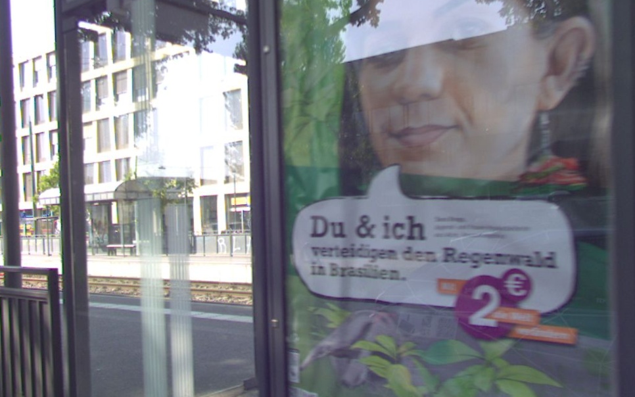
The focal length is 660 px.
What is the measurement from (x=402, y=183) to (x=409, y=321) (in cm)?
474

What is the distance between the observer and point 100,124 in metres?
58.5

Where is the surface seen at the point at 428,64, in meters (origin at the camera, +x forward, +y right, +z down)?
(2.15, 0.35, -0.41)

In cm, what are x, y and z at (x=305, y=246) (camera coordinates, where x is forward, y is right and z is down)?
(239, -4, 17)

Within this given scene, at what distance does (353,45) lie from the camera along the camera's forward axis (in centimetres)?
229

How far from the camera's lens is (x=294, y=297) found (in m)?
13.0

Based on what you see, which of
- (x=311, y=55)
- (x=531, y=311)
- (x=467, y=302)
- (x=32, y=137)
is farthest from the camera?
(x=32, y=137)

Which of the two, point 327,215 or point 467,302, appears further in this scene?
point 467,302

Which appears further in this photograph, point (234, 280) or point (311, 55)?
point (234, 280)

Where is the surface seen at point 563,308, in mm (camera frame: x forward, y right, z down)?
(11340, 4114, 1816)

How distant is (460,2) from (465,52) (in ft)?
0.49

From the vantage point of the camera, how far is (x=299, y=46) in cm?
236

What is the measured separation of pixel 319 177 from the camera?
227 cm

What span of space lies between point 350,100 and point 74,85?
1.76m

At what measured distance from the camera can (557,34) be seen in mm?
1893

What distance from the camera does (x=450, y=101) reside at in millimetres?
2104

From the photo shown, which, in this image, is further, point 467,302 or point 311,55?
point 467,302

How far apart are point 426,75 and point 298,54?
483 mm

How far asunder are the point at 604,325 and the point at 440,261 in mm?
8260

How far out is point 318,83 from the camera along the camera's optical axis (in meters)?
2.35

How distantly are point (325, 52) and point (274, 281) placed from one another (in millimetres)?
14345

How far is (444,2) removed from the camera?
6.77 feet

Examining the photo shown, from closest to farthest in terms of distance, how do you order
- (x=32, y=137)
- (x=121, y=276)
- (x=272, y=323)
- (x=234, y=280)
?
(x=272, y=323)
(x=234, y=280)
(x=121, y=276)
(x=32, y=137)
